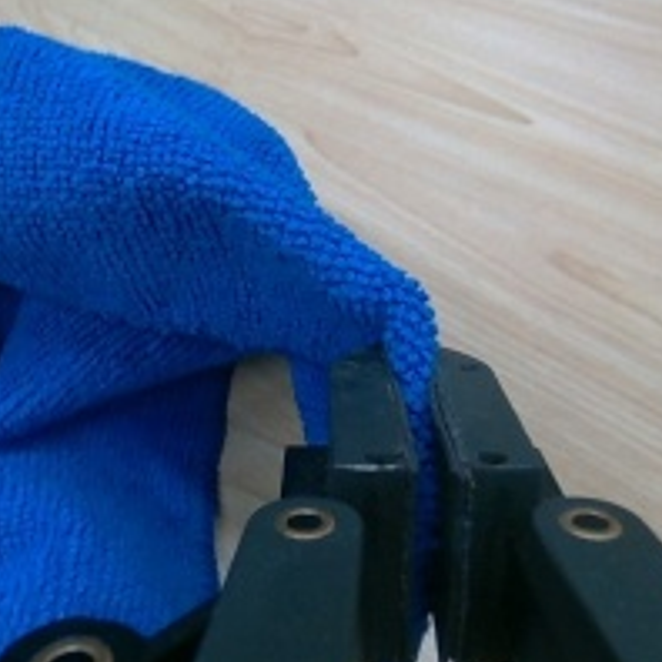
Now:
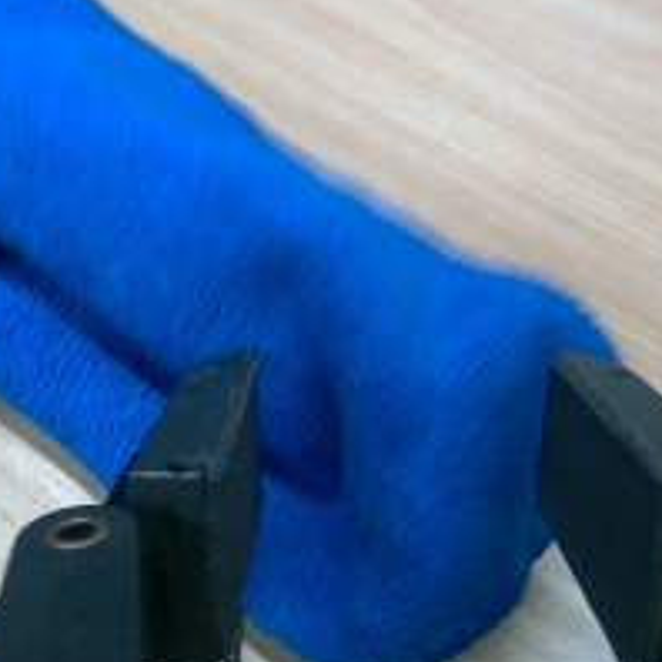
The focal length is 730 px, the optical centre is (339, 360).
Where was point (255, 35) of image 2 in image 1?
hidden
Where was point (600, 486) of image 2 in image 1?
on the gripper
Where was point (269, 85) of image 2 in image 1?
hidden
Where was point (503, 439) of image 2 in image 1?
hidden
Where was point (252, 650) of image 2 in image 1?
out of view
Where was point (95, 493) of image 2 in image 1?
out of view
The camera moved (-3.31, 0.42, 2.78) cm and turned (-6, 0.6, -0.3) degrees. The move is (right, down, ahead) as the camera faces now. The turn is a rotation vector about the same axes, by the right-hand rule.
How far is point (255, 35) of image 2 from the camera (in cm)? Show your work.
In image 1: hidden, so can't triangulate
Estimated depth ≈ 19.4 cm
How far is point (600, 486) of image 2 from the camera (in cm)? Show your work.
In image 1: it moves with the camera, so can't triangulate
Estimated depth ≈ 7.9 cm
